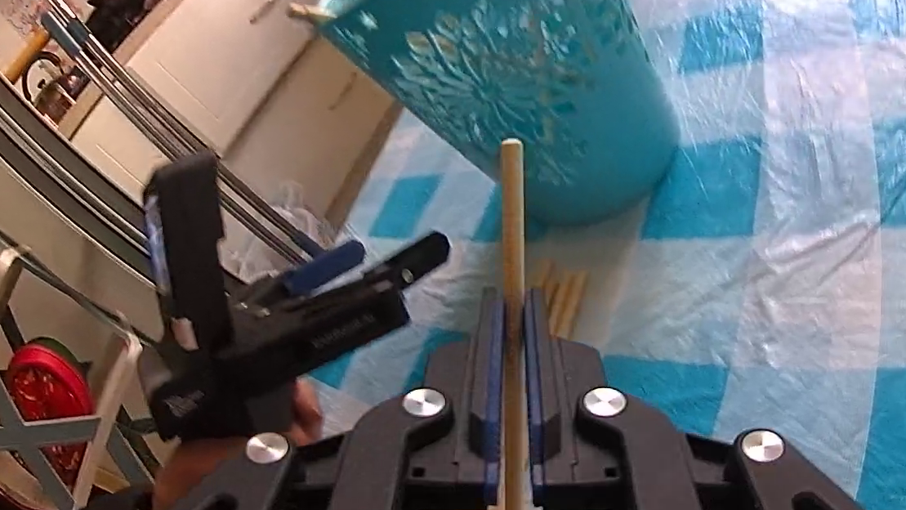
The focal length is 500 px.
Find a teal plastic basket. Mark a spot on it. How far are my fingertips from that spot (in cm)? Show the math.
Where the fingertips would meet: at (518, 321), depth ≈ 12.9 cm
Teal plastic basket: at (489, 12), depth ≈ 16.4 cm
Forward = object depth - fingertip depth = 16.4 - 12.9 = 3.5 cm
Right of the fingertips ≈ -0.9 cm
Down from the fingertips ≈ -9.4 cm
Total distance = sqrt(forward^2 + right^2 + down^2) = sqrt(3.5^2 + (-0.9)^2 + (-9.4)^2) = 10.1 cm
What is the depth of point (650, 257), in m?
0.218
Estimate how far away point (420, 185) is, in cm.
37.1
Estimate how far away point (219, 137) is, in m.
1.036
